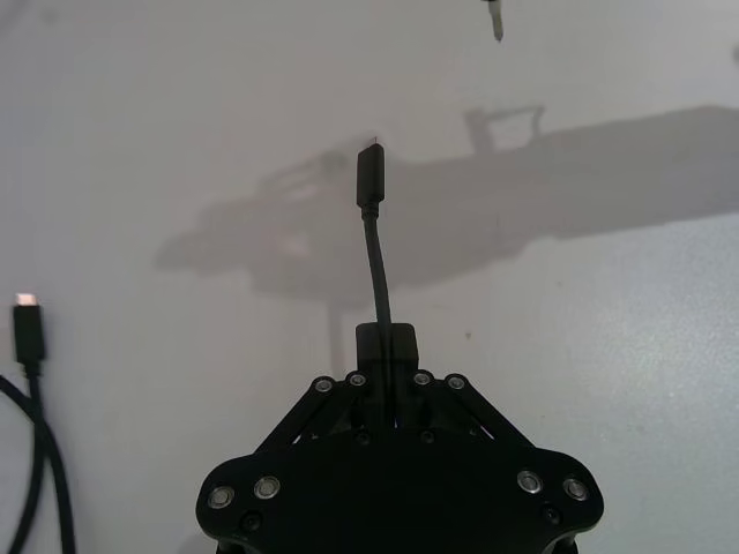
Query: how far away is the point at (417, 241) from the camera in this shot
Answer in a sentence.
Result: It's about 0.235 m away.
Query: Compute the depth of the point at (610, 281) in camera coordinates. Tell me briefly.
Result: Estimated at 0.221 m.
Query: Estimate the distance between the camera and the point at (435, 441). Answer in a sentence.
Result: The depth is 0.112 m.
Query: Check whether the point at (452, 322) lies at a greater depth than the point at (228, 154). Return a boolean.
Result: False
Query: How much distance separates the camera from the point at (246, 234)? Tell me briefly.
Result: Estimated at 0.240 m.
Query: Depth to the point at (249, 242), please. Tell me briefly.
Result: Estimated at 0.237 m.
